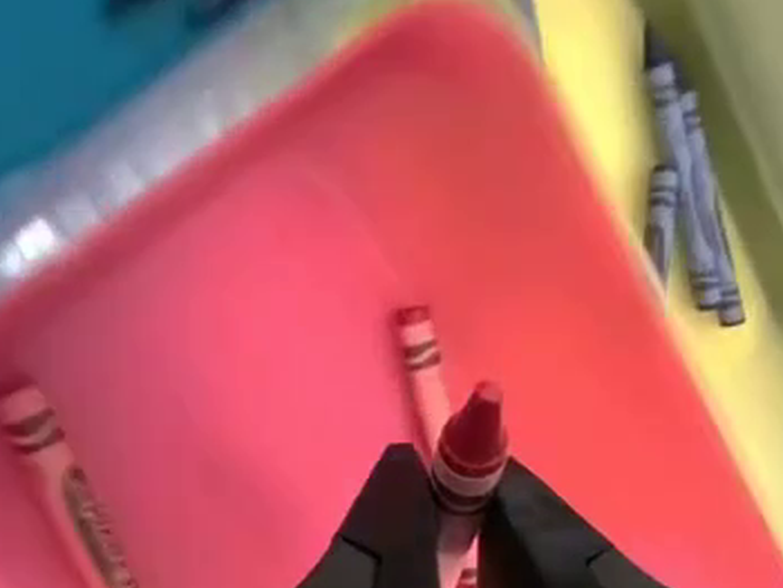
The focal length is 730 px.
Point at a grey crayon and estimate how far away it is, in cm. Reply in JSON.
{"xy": [663, 92], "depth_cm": 22.1}
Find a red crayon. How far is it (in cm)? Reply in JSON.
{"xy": [77, 510], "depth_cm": 13.6}
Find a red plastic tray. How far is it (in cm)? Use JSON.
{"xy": [251, 229], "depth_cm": 15.4}
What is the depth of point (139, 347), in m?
0.145
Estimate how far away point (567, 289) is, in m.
0.144
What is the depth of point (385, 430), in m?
0.175
